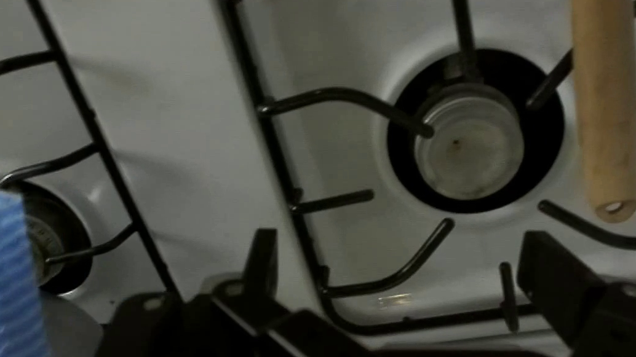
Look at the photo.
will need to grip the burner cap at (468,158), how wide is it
Probably around 6.0 centimeters.
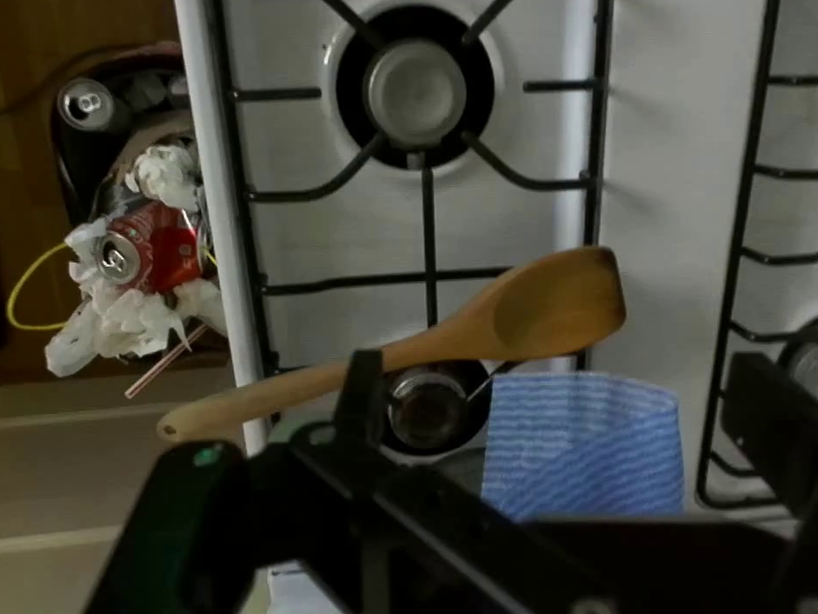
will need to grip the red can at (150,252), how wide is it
Probably around 10.3 centimeters.
